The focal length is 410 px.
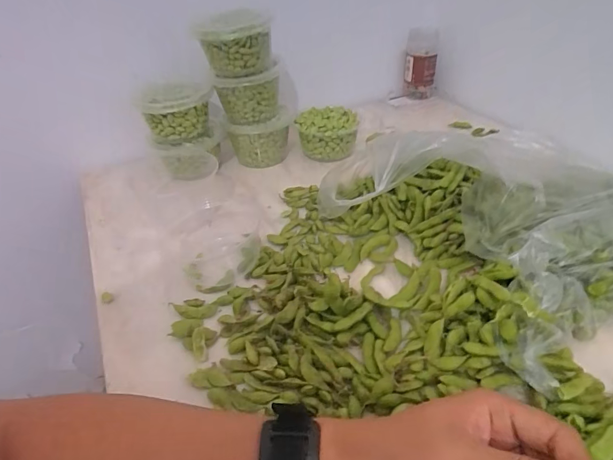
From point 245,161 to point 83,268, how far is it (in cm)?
109.6

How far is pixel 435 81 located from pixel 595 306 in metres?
0.596

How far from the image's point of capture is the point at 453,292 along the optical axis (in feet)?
1.240

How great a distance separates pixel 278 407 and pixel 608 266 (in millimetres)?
330

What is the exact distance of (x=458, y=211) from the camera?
0.466 metres

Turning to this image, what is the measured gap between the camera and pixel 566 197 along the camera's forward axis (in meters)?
0.436

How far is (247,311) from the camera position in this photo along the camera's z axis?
1.366 feet

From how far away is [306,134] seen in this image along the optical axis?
2.104 ft

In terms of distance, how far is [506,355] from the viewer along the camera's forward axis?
1.087 ft

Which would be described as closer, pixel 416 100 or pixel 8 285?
pixel 416 100

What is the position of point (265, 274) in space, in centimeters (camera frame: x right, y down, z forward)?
(-4.6, 4.9, 45.2)

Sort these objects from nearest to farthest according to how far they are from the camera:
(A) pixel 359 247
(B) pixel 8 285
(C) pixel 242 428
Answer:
1. (C) pixel 242 428
2. (A) pixel 359 247
3. (B) pixel 8 285

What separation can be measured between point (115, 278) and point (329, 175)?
29.7 cm

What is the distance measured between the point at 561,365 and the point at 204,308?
32.3 centimetres

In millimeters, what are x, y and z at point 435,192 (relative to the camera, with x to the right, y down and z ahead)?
(160, -47, 507)

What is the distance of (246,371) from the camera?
1.183 feet

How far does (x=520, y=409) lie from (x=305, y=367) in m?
0.171

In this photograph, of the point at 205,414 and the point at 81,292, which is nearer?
the point at 205,414

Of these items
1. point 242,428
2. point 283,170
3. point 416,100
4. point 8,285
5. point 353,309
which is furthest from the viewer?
point 8,285

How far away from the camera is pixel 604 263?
0.380m

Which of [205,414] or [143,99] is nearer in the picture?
[205,414]

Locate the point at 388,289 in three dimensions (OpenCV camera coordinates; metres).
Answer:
(0.089, 0.065, 0.448)

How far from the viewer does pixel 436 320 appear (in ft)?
1.223
